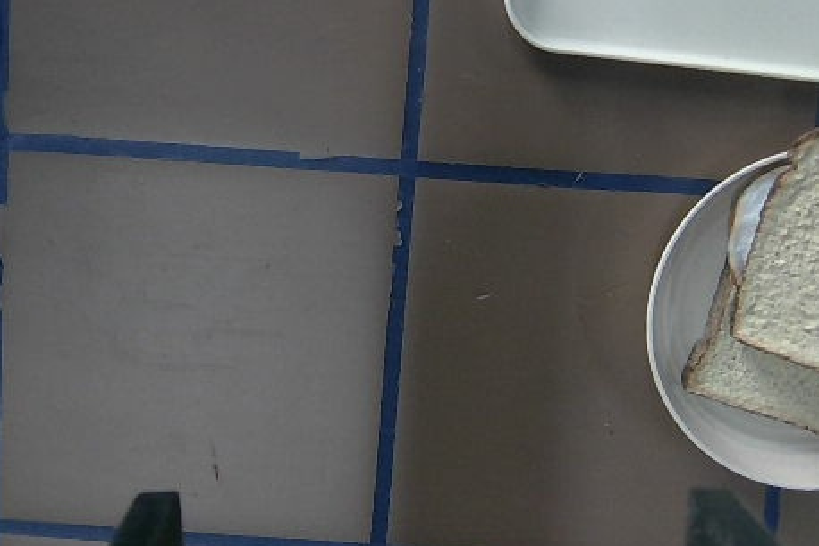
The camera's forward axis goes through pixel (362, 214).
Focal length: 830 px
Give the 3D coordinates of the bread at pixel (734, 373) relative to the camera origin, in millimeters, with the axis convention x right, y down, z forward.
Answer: (217, 92, 484)
